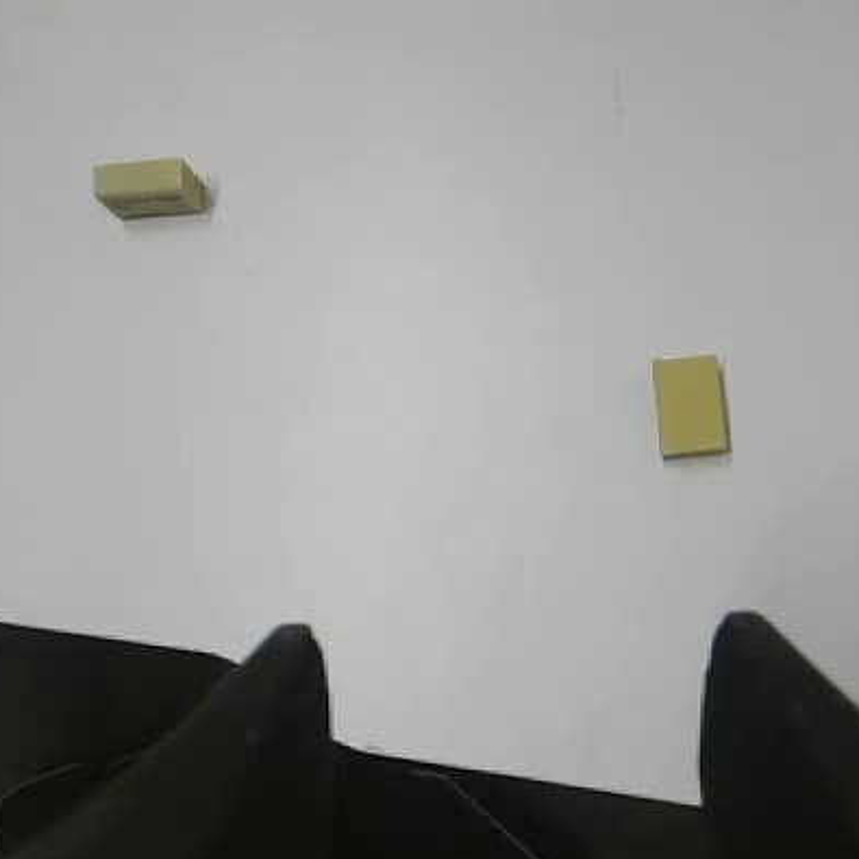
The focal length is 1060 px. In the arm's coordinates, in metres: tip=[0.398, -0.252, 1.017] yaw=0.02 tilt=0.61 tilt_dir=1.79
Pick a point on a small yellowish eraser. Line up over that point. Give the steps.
Small yellowish eraser: pixel (690, 401)
Going straight down, the gripper lands at: (603, 673)
Offset right in the image ≈ 0.031 m
Offset up in the image ≈ 0.086 m
Image right, in the arm's axes = (cos(yaw), sin(yaw)) = (cos(0.02), sin(0.02)) = (1.000, 0.020)
Image up, in the arm's axes = (-sin(yaw), cos(yaw)) = (-0.020, 1.000)
Move = offset right * image right + offset up * image up = 0.031 * (1.000, 0.020) + 0.086 * (-0.020, 1.000) = (0.029, 0.087) m
Goal = tip + move = (0.398, -0.252) + (0.029, 0.087) = (0.427, -0.165) m
Distance to move = sqrt(0.029^2 + 0.087^2) = 0.092 m
Lined up already (within 0.02 m)? 0.092 >= 0.02, so no
